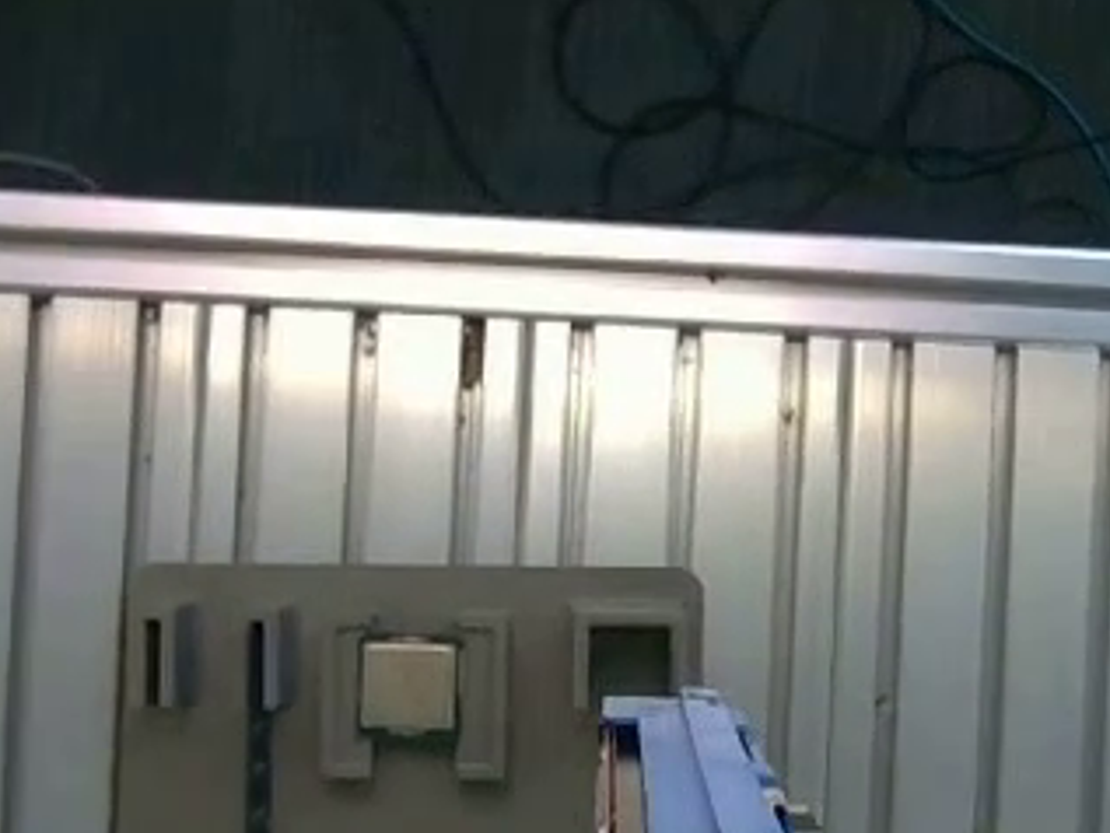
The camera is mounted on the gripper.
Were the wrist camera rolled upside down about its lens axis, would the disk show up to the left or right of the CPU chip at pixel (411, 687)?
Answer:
left
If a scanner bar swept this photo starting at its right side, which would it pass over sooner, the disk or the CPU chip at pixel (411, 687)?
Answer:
the disk
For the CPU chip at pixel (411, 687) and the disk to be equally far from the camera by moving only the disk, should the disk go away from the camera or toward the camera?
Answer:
away from the camera
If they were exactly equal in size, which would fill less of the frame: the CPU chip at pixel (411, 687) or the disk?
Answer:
the CPU chip
